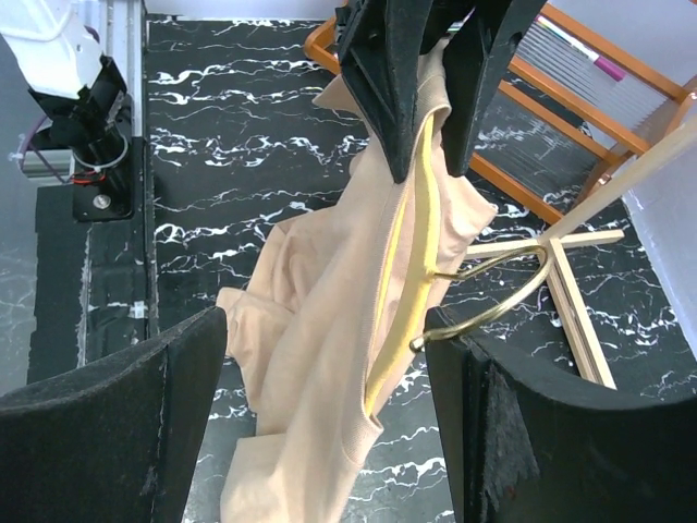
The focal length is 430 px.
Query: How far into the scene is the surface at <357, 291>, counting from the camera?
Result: about 278 millimeters
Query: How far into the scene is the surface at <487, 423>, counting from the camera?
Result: about 95 millimeters
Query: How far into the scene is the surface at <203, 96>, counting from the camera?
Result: about 627 millimeters
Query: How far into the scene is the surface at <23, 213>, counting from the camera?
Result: about 521 millimeters
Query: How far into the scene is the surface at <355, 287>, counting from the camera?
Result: about 283 millimeters
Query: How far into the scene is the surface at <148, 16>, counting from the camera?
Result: about 674 millimeters
